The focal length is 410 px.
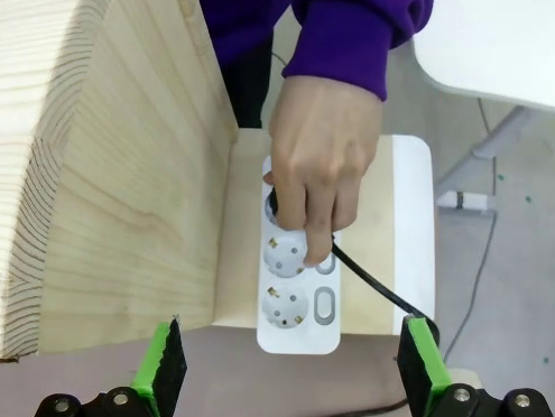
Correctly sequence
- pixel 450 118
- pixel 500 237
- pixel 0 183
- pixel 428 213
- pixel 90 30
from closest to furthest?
pixel 0 183 → pixel 90 30 → pixel 428 213 → pixel 500 237 → pixel 450 118

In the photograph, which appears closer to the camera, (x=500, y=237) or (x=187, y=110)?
(x=187, y=110)

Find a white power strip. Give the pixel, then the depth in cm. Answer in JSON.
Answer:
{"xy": [298, 297], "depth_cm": 32.9}

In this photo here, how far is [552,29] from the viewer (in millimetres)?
508

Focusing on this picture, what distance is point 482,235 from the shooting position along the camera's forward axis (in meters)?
1.291

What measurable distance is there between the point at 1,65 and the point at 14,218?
0.055 metres

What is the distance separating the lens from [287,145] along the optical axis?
267mm

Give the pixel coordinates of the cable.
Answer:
(375, 283)

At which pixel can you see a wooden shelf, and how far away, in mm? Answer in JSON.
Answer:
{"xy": [66, 131], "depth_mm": 117}

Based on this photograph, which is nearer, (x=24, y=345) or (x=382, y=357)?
(x=24, y=345)

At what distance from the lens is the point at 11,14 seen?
112mm

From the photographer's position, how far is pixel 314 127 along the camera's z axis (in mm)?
264

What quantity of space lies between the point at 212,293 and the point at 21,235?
27.4 cm

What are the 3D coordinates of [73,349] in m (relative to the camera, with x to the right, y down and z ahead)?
(-0.075, 0.051, 0.129)

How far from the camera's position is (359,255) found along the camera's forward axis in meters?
0.376

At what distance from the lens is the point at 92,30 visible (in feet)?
0.396

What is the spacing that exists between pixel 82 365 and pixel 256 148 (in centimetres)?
31.5

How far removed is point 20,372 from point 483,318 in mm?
1317

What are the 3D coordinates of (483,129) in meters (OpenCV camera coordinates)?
(0.781, -0.304, 1.384)

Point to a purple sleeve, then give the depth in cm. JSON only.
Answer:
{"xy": [360, 19], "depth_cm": 26.1}

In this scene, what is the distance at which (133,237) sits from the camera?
18.3cm
